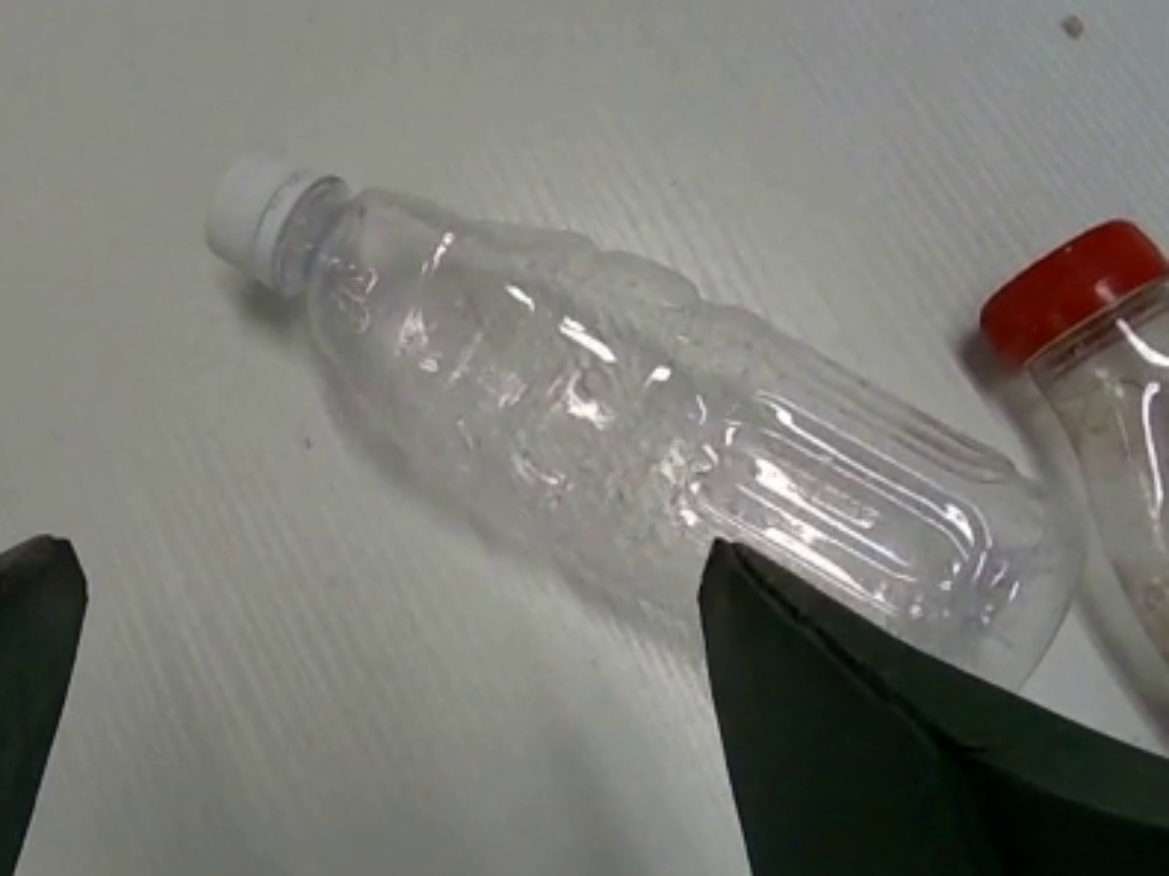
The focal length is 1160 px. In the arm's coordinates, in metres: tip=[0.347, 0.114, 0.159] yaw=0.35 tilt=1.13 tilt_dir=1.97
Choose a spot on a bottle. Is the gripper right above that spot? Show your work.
Bottle: at (618, 423)
Going straight down, the gripper lands at: (477, 647)
Offset right in the picture: about 0.037 m
Offset up in the picture: about 0.057 m
Picture right, in the arm's axes = (cos(yaw), sin(yaw)) = (cos(0.35), sin(0.35)) = (0.939, 0.343)
Picture up, in the arm's axes = (-sin(yaw), cos(yaw)) = (-0.343, 0.939)
Move = offset right * picture right + offset up * picture up = 0.037 * (0.939, 0.343) + 0.057 * (-0.343, 0.939) = (0.015, 0.066) m
Target = tip + move = (0.347, 0.114) + (0.015, 0.066) = (0.362, 0.180) m
Length of the move = sqrt(0.015^2 + 0.066^2) = 0.068 m
Lined up (within 0.02 m)? 0.068 >= 0.02, so no
